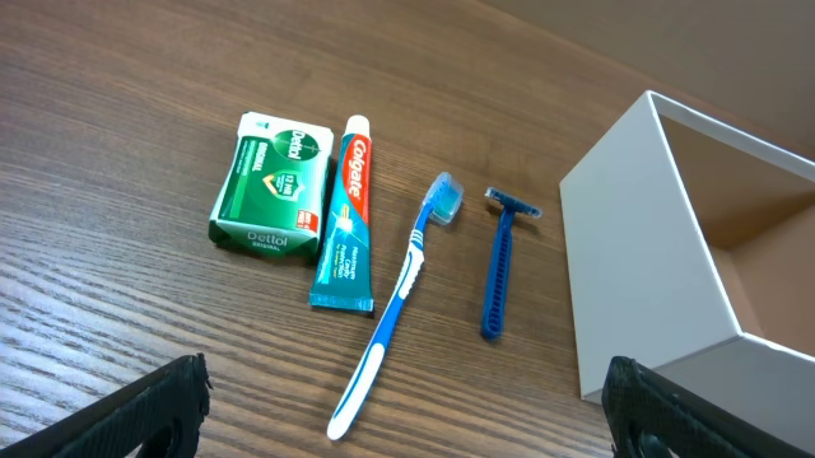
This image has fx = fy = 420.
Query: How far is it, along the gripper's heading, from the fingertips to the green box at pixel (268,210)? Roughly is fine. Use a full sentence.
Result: Only counting the approach direction, the green box at pixel (268,210) is forward of the fingertip plane by 13 cm.
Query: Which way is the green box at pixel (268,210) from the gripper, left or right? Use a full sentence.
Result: Relative to the gripper, the green box at pixel (268,210) is on the left.
